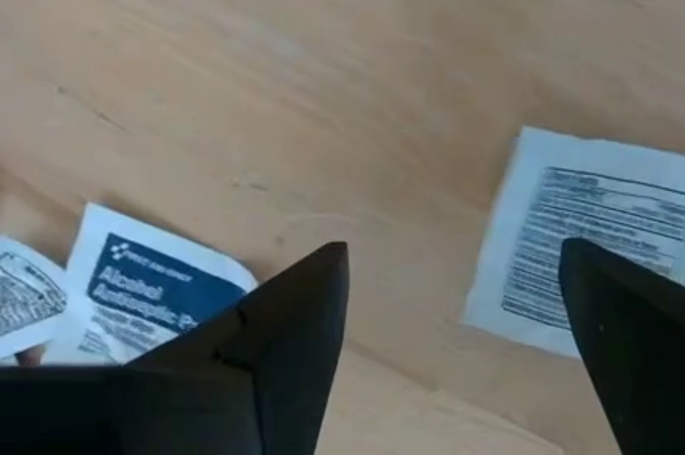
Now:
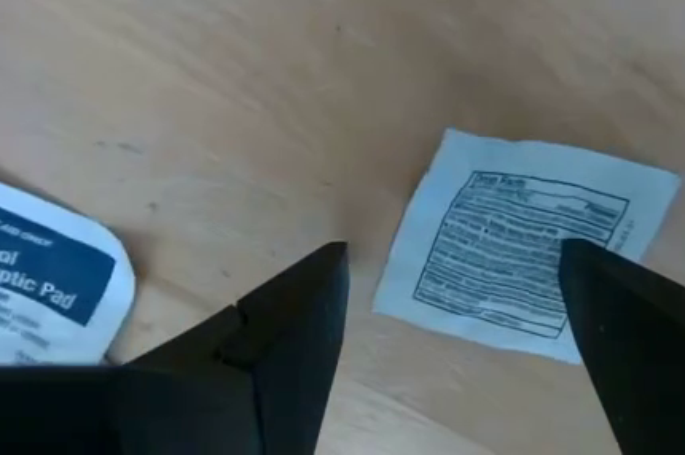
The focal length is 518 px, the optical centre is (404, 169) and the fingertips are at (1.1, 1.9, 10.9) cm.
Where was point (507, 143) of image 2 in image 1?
[578, 141]
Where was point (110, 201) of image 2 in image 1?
[243, 237]
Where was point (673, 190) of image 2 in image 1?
out of view
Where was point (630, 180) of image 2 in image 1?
out of view
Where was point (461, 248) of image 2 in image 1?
[544, 253]
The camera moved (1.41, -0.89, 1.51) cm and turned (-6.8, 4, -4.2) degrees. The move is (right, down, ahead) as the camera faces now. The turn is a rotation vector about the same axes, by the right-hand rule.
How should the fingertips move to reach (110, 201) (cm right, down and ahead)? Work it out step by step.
Same point in image 1: (243, 237)
Lens distortion: small
Corrected for the turn = (243, 237) rotated by (6.8, -4, 4.2) degrees = (201, 163)
Shift in x = 201 - 110 = 91 px
Pixels from centre = 201 - 404 = -203 px
Depth = (focal length * move right - pixels from centre * move ahead) / shift = (518 * 1.41 - (-203) * 1.51) / 91 = (730.38 - (-306.53)) / 91 = 1036.91 / 91 = 11.4 cm
Right of the camera = (x - centre x) * depth / focal length = (110 - 404) * 11.4 / 518 = -6.5 cm
Down from the camera = (y - centre y) * depth / focal length = (201 - 169) * 11.4 / 518 = 0.7 cm
Offset = (right, down, depth) - fingertips = (-6.5, 0.7, 11.4) - (1.1, 1.9, 10.9) = (-7.6, -1.2, 0.5) cm
Between the fingers? no
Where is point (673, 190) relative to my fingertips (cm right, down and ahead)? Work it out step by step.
Same point in image 1: out of view, so can't triangulate
Depth by eye: about 10.6 cm
Right of the camera = (x - centre x) * depth / focal length = (673 - 404) * 10.6 / 518 = 5.5 cm
Down from the camera = (y - centre y) * depth / focal length = (190 - 169) * 10.6 / 518 = 0.4 cm
Offset = (right, down, depth) - fingertips = (5.5, 0.4, 10.6) - (1.1, 1.9, 10.9) = (4.4, -1.5, -0.3) cm
Between the fingers? maybe
